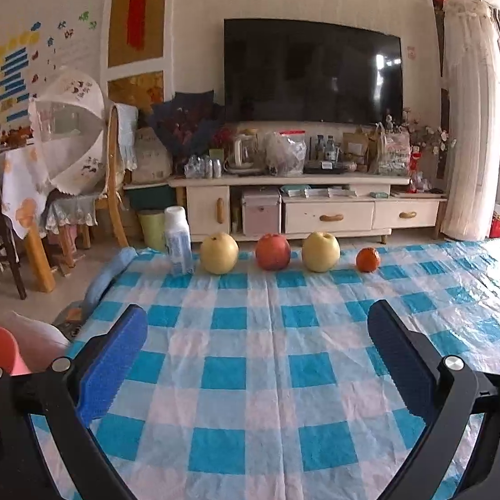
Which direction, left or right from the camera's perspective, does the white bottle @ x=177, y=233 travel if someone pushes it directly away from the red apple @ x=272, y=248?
Left.

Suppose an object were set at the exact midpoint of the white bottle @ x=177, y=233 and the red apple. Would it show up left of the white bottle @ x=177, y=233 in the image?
No.

